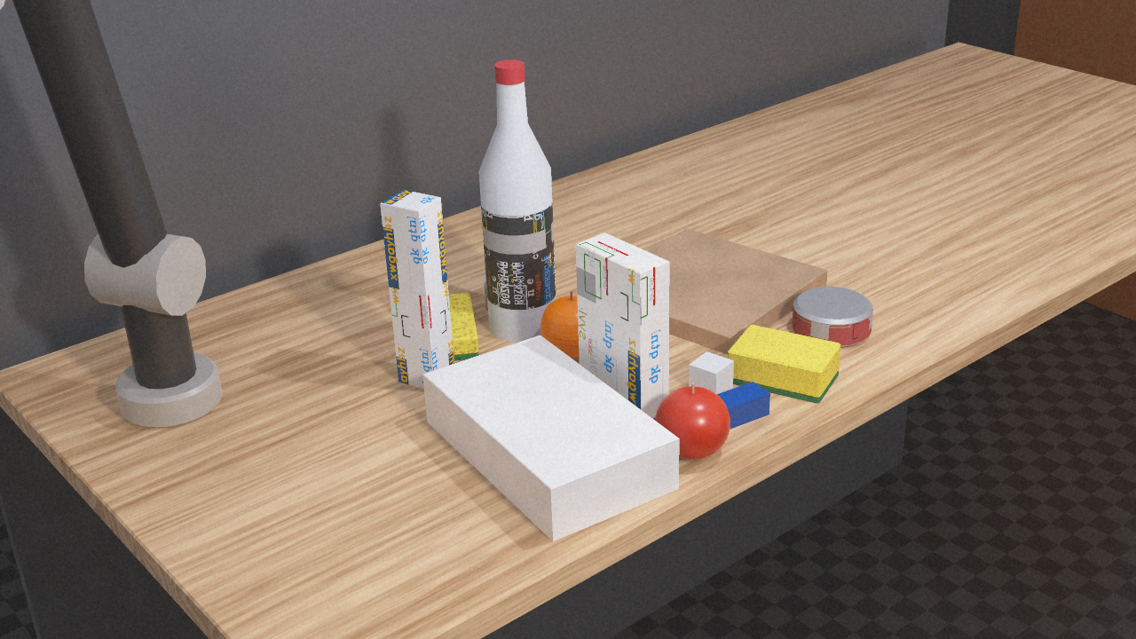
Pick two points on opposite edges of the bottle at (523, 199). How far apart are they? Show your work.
Physical span ≈ 7.3 cm
Endpoints: (481, 202), (551, 198)
Span in pixels = √((551 - 481)² + (202 - 198)²) = 70 px
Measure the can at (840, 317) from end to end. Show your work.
Physical span ≈ 8.4 cm
Endpoints: (792, 311), (871, 321)
Span in pixels = √((871 - 792)² + (321 - 311)²) = 80 px
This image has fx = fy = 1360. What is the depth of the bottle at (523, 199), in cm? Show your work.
Distance = focal length × physical span / span in pixels = 1360 × 7.3 / 70 = 141.8 cm
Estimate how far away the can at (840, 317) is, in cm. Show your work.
Distance = focal length × physical span / span in pixels = 1360 × 8.4 / 80 = 142.8 cm
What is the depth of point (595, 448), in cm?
119.2
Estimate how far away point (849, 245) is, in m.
1.673
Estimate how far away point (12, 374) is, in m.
1.453
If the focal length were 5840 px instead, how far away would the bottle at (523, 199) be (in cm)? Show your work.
Distance = focal length × physical span / span in pixels = 5840 × 7.3 / 70 = 609.0 cm
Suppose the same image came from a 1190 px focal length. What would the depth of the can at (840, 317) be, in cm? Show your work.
Distance = focal length × physical span / span in pixels = 1190 × 8.4 / 80 = 125.0 cm
